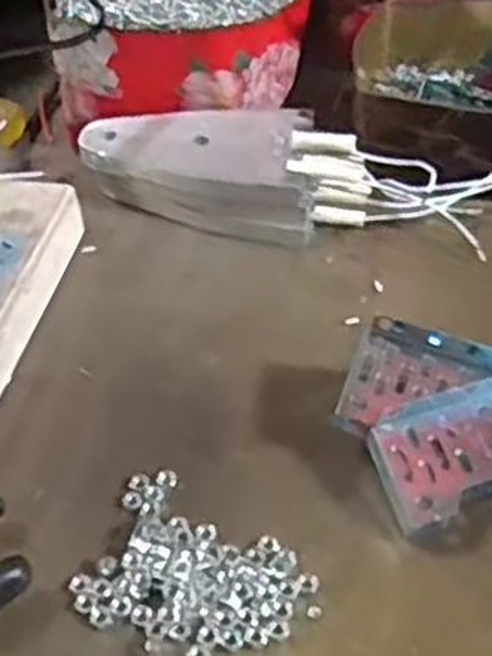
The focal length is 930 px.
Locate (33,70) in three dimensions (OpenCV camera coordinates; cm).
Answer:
(-15.0, -18.2, 64.9)

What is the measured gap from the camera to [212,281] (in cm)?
49.1

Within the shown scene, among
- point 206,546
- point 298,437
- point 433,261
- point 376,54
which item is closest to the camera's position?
point 206,546

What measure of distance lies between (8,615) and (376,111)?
1.023 feet

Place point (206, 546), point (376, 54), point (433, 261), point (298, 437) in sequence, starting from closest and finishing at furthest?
point (206, 546) → point (298, 437) → point (433, 261) → point (376, 54)

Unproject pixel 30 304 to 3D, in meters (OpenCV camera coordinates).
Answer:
(-0.104, -0.011, 0.448)

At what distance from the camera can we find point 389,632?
0.347 m

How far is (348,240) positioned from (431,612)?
215 mm

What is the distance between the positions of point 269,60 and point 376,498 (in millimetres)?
259

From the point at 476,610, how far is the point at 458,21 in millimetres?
357

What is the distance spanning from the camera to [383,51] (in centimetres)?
57.4

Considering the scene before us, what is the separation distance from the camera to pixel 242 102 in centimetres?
52.9

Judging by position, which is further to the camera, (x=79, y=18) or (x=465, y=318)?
(x=79, y=18)

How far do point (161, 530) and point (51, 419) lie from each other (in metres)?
0.084

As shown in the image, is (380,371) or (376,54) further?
(376,54)

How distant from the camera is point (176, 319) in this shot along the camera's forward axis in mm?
465

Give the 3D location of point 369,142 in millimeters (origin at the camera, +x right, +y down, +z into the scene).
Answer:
(67, -101, 506)

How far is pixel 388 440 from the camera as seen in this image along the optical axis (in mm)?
376

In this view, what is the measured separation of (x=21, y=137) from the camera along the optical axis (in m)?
0.582

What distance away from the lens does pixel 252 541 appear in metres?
0.373

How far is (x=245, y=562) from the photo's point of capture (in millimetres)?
364

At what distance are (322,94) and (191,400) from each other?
0.285 m

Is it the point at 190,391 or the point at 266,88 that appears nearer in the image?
the point at 190,391
